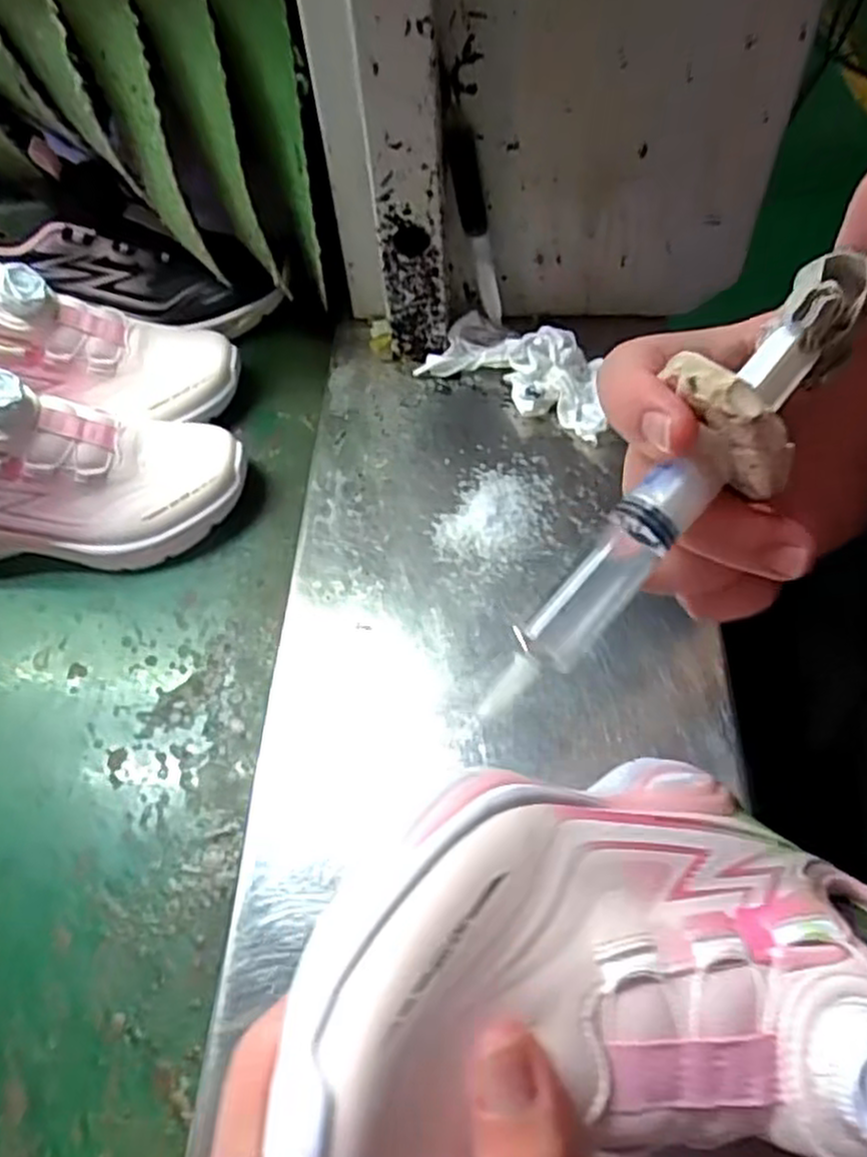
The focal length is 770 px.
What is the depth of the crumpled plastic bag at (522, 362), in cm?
51.0
